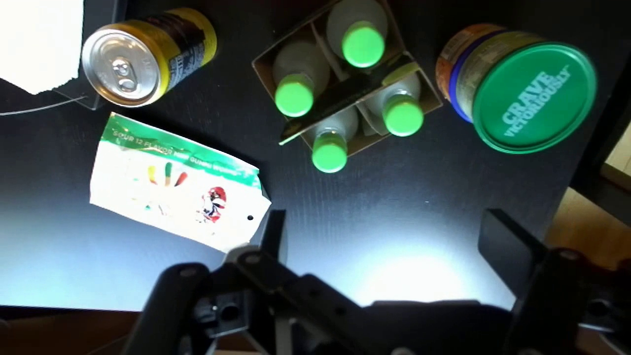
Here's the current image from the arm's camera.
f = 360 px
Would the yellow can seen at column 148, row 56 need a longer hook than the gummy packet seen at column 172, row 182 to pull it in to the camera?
no

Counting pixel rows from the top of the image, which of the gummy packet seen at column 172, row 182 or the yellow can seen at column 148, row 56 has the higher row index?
the gummy packet

